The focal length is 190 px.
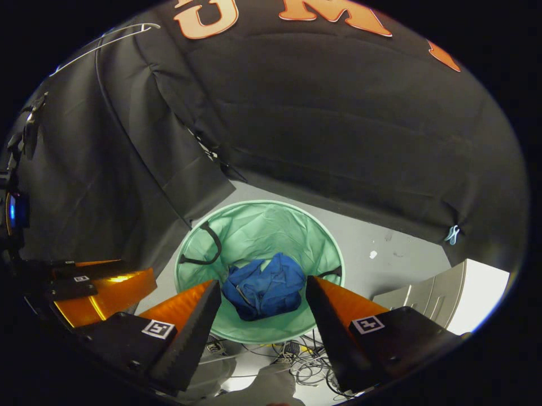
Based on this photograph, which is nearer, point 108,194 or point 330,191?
point 108,194

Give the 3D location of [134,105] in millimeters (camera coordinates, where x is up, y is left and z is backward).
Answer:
(512, 603, -523)

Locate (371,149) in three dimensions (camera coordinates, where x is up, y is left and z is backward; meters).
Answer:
(0.234, -0.392, -0.595)

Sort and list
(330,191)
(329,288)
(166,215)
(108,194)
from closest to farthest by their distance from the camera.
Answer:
(329,288) < (108,194) < (166,215) < (330,191)

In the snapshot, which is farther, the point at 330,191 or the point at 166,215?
the point at 330,191

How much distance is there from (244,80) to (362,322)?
29.89 inches

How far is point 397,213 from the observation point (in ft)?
2.61

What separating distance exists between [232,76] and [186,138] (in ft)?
1.25

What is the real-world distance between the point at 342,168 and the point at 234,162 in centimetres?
53.1

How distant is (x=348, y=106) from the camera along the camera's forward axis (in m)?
0.49

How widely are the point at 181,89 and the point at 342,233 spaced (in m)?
1.13

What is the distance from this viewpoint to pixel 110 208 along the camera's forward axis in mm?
548

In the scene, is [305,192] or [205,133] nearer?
[205,133]

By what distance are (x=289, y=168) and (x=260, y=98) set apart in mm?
379

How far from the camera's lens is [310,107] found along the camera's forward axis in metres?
0.55

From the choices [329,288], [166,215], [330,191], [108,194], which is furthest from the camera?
[330,191]

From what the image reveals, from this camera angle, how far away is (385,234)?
884 millimetres

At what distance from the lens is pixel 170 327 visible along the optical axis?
6.1cm

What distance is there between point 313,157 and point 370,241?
59.5 centimetres

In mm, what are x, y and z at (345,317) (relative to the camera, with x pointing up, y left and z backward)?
(-78, -47, -81)

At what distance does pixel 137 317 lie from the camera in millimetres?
60

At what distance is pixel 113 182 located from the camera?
54.3 centimetres

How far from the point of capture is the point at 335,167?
2.394 ft
